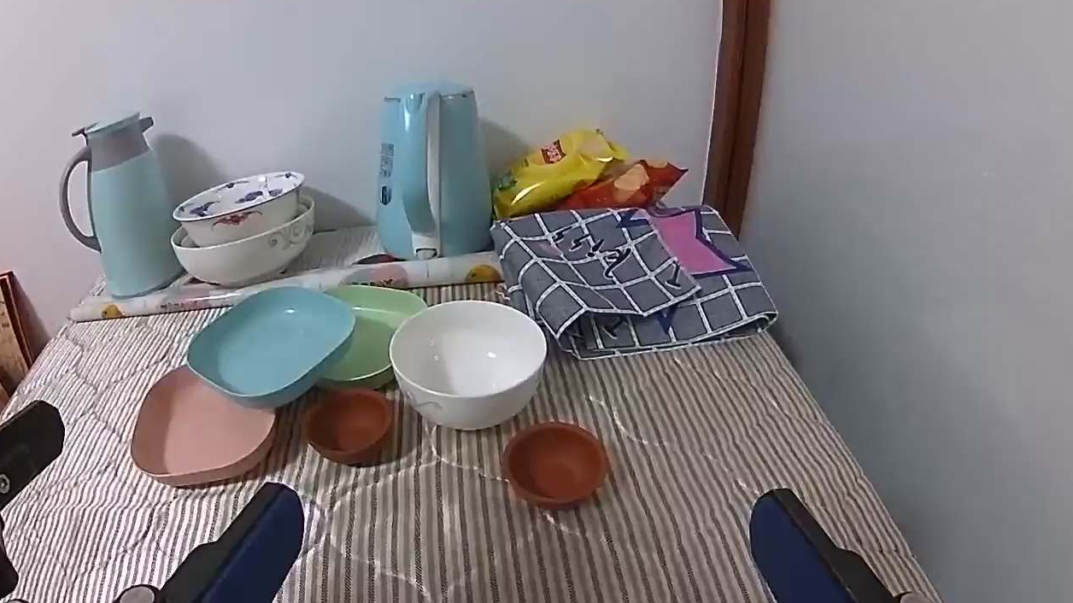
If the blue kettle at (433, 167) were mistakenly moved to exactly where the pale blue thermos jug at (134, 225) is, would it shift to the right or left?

left

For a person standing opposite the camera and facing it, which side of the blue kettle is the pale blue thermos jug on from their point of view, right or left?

right

